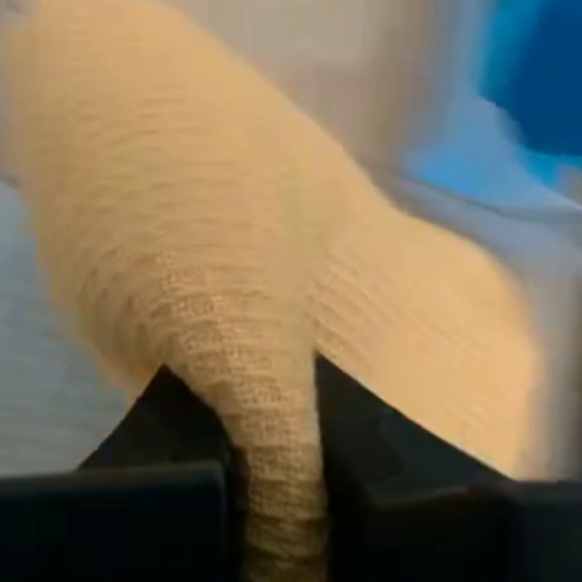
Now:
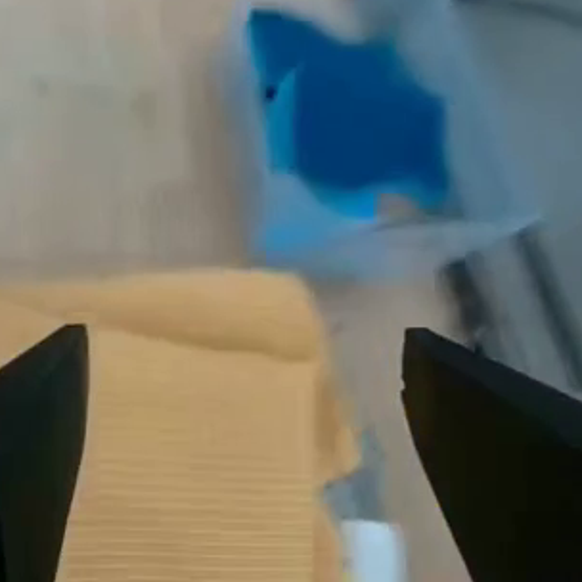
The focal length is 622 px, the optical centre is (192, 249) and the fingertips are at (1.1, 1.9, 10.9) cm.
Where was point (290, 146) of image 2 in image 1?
[505, 72]
